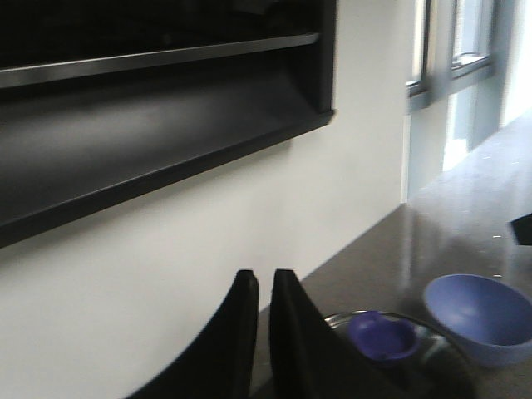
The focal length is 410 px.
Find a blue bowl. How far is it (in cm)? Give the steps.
Location: (486, 315)
Endpoints: (477, 276), (477, 362)
Size in pixels = 362 − 276 = 86 px
True size ≈ 12.9 cm
Depth = focal length × true size ÷ size in pixels = 410 × 12.9 ÷ 86 = 61.5 cm
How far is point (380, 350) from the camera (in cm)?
35.9
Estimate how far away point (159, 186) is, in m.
0.403
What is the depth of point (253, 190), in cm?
59.7
